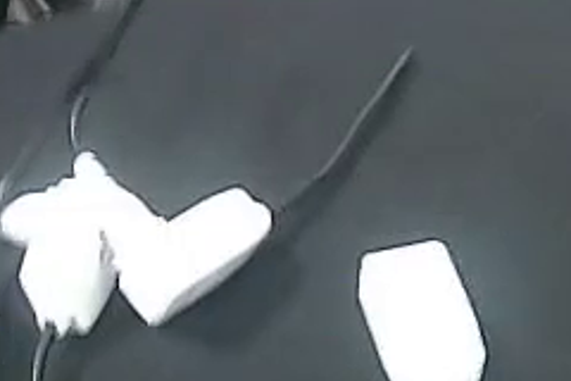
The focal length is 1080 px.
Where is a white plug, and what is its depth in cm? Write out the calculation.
Pixel: (417, 305)
Opposite edges: (376, 343), (473, 310)
Size in the image = sqrt((473 - 376)**2 + (343 - 310)**2) = 102 px
True size ~ 3.2 cm
Depth = focal length * true size / size in the image = 1080 * 3.2 / 102 = 33.9 cm
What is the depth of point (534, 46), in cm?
42.0
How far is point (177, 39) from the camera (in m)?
0.429
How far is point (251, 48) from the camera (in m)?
0.424
